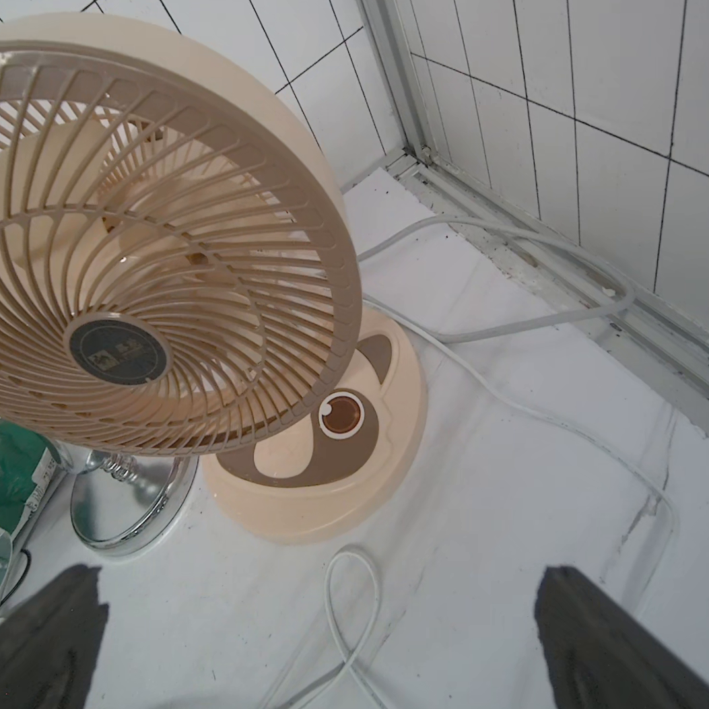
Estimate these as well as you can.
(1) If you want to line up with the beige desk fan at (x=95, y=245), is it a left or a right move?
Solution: left
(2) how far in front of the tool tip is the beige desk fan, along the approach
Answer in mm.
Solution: 111
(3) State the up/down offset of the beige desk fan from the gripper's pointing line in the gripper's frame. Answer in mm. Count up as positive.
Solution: 36
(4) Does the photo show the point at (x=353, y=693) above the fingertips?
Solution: no
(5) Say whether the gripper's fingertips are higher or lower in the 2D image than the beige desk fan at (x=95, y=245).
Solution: lower
